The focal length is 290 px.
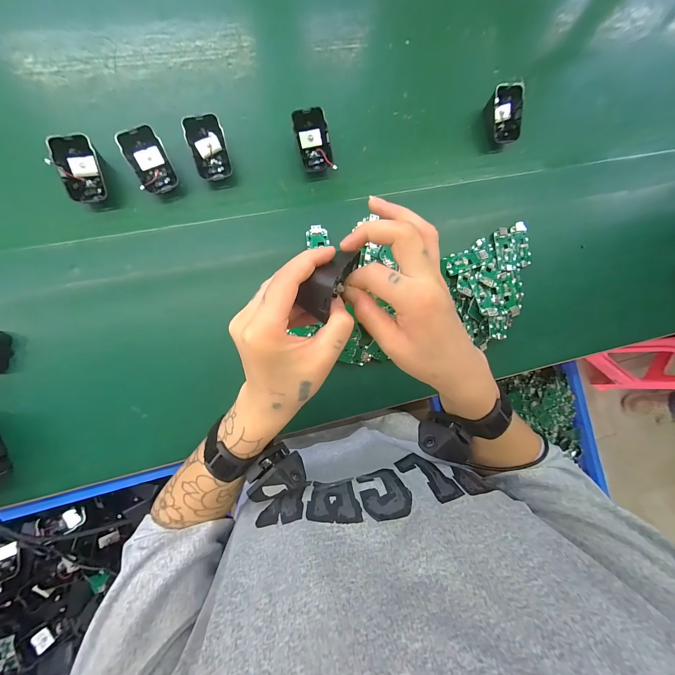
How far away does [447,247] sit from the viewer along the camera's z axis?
0.424 meters

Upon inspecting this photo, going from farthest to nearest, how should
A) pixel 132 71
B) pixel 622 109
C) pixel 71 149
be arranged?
1. pixel 622 109
2. pixel 132 71
3. pixel 71 149

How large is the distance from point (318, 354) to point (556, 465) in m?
0.286

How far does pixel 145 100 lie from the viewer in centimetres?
37.3

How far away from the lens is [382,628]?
6.16 inches

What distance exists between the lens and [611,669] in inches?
5.50

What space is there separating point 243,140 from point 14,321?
364mm

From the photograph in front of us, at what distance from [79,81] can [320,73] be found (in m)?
0.310

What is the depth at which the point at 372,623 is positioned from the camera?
15.9 cm

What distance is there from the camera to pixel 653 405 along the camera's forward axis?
1317mm

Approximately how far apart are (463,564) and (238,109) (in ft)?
1.785

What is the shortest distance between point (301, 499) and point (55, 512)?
49.5cm

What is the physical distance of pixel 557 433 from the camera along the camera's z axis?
2.432 ft

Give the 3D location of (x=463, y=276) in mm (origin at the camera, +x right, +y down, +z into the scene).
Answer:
(181, -87, 413)

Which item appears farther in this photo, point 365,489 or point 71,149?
point 71,149

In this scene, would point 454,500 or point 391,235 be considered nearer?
point 391,235

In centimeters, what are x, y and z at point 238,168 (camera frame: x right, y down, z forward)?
(-13.6, -23.0, 39.3)

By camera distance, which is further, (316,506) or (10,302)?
(10,302)

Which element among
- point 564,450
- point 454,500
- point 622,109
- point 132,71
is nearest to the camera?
point 454,500

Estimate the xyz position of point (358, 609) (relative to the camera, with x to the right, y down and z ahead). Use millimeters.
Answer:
(12, 158, 167)

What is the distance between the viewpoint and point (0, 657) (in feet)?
1.527

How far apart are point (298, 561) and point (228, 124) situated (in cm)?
49.7

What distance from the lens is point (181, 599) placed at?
0.216 metres
